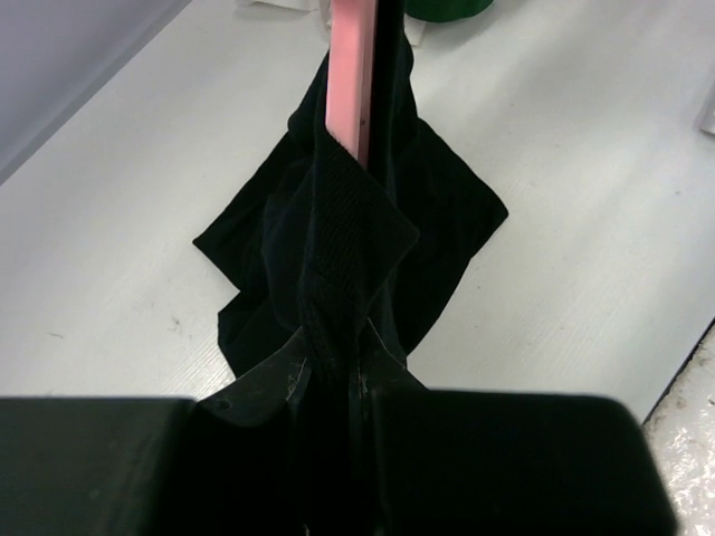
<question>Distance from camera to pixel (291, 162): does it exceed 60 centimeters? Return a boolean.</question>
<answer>False</answer>
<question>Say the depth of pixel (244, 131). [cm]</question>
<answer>50.6 centimeters</answer>
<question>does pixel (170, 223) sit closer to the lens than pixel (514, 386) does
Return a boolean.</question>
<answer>False</answer>
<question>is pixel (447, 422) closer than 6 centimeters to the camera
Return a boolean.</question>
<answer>True</answer>
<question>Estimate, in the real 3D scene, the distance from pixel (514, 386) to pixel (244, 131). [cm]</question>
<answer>40.3 centimeters</answer>
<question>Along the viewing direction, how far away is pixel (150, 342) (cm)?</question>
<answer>45.4 centimeters</answer>
